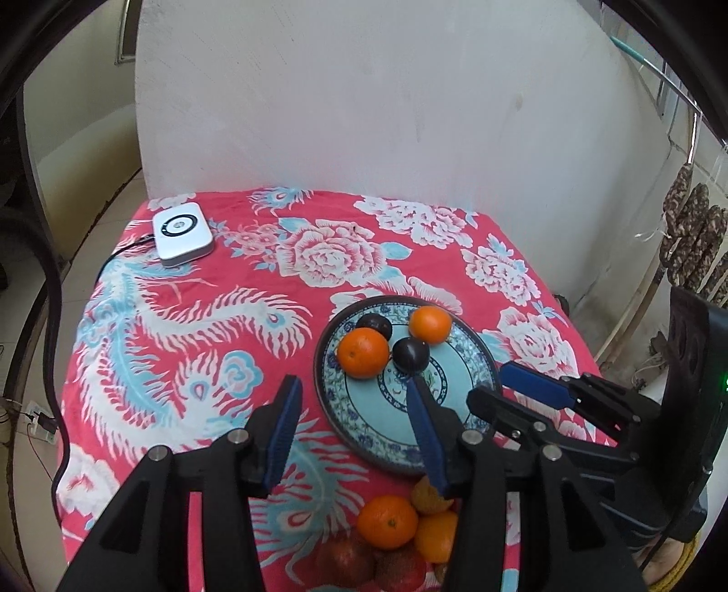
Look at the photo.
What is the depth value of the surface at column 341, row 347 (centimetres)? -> About 18.4 cm.
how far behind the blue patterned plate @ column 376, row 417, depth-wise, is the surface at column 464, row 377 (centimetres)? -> About 3.4 cm.
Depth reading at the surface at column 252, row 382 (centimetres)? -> About 17.8 cm.
